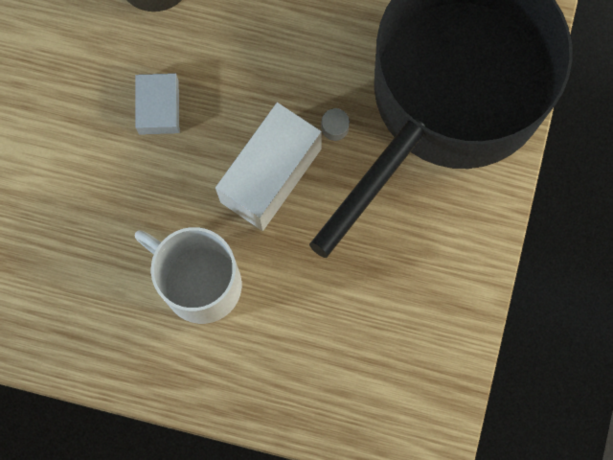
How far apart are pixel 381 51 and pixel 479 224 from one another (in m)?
0.218

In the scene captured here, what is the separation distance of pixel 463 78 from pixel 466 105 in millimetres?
32

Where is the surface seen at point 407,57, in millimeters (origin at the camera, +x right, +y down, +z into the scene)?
(112, -192, 1380)

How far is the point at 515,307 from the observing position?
80.11 inches

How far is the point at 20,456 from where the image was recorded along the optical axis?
199.4 centimetres

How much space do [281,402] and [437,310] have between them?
0.194m

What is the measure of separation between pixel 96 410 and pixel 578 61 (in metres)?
0.998

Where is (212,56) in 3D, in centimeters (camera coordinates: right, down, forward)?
(-10.5, -19.4, 138.6)

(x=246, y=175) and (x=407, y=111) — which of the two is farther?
(x=407, y=111)

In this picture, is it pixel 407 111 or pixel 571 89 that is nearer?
pixel 407 111

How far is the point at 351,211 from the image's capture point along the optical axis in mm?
1211

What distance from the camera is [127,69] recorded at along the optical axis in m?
1.384

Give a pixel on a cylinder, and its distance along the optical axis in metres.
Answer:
(335, 124), 1.345 metres

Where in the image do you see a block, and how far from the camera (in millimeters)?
(269, 166), 1286 millimeters

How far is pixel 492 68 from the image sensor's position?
1.377m

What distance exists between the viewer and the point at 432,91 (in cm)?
137.2

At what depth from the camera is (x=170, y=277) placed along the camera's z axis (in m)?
1.334

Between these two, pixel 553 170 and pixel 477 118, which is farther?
pixel 553 170

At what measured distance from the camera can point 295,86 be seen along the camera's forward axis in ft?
4.522
